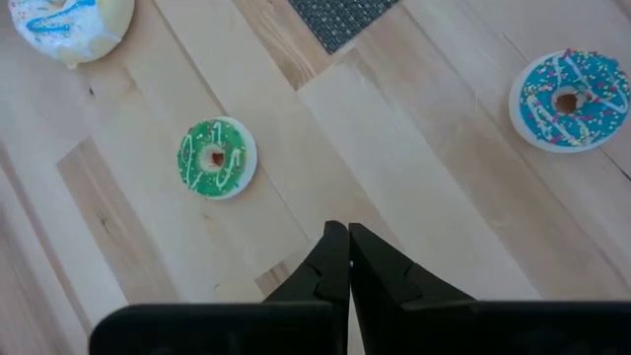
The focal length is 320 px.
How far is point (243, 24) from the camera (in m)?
0.203
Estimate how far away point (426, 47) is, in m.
0.178
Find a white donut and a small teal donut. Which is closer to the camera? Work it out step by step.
White donut: pixel (75, 29), depth ≈ 19.7 cm
Small teal donut: pixel (579, 75), depth ≈ 14.5 cm
Depths: 14.5 < 19.7
Closer: small teal donut
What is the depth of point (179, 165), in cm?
19.0
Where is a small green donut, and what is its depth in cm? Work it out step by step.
Position in the image: (218, 147)
Edge pixels: (207, 120), (228, 197)
Apparent span = sqrt((228 - 207)^2 + (197 - 120)^2) = 80 px
Physical span ≈ 4.7 cm
Distance = focal length * physical span / apparent span = 320 * 4.7 / 80 = 18.8 cm
